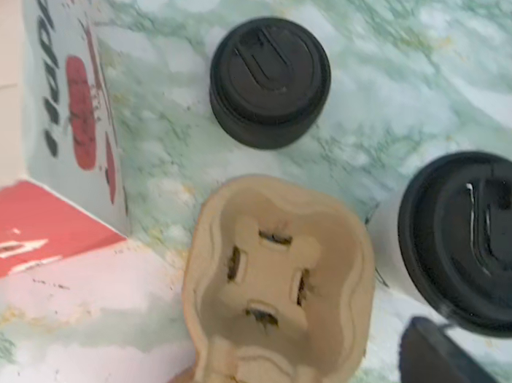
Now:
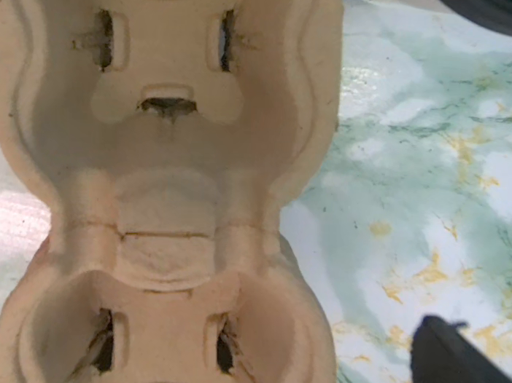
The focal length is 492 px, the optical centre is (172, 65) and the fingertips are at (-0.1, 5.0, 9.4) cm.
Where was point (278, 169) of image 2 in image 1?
[329, 370]
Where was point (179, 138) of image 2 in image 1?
[271, 335]
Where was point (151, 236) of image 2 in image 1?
out of view
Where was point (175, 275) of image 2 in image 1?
out of view
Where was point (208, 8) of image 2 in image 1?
[295, 263]
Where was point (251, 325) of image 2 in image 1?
out of view
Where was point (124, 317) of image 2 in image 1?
out of view
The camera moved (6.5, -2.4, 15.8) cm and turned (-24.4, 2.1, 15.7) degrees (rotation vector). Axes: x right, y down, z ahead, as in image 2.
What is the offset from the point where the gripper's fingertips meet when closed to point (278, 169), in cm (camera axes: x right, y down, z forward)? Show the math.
In image 1: (329, 370)
Lens distortion: small, but non-square pixels can throw off triangulation
Depth ≈ 15.3 cm
Right of the camera ≈ 3.3 cm
Down from the camera ≈ 3.0 cm
Offset = (right, down, depth) − fingertips = (3.3, 3.0, 15.3) − (-0.1, 5.0, 9.4) = (3.4, -2.0, 5.9) cm
Between the fingers? no
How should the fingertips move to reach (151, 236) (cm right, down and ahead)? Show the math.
In image 1: out of view, so can't triangulate
Depth ≈ 15.1 cm
Right of the camera ≈ -0.7 cm
Down from the camera ≈ 5.0 cm
Offset = (right, down, depth) − fingertips = (-0.7, 5.0, 15.1) − (-0.1, 5.0, 9.4) = (-0.6, 0.0, 5.7) cm
Between the fingers? no
